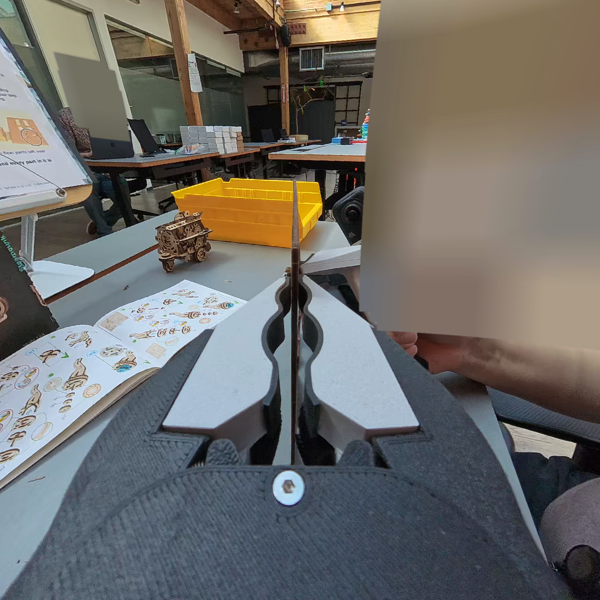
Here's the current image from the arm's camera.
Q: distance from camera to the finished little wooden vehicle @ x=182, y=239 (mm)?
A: about 472 millimeters
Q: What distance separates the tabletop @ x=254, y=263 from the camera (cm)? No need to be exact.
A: about 52 centimeters
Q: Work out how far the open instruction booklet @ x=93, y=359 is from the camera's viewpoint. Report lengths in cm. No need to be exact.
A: about 28 centimeters
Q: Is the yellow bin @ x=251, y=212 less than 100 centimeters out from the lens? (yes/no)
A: yes
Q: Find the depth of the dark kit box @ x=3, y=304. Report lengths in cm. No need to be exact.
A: about 28 centimeters
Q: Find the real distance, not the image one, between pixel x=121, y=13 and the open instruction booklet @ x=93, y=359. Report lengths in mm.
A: about 6477 millimeters
